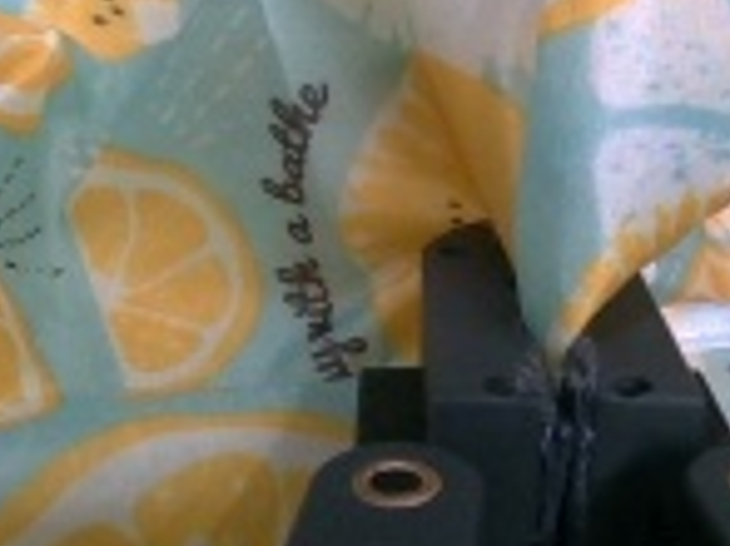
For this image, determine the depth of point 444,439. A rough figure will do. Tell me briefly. 3 in from the camera.
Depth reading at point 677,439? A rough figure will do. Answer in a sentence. That's 3 in.
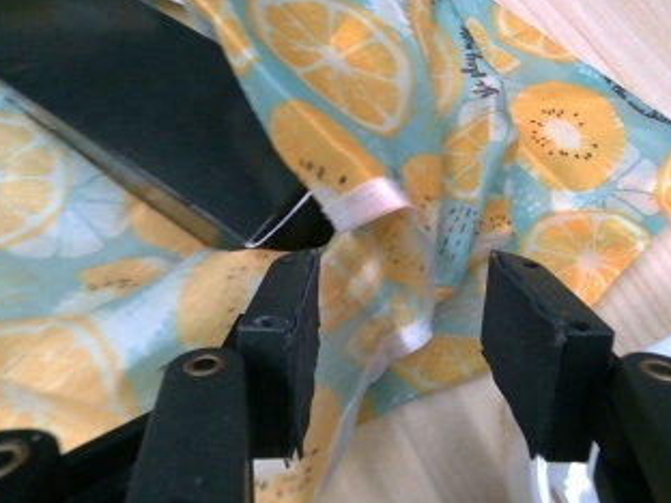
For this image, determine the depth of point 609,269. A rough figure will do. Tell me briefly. 6 in from the camera.
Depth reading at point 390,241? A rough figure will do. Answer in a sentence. That's 5 in.
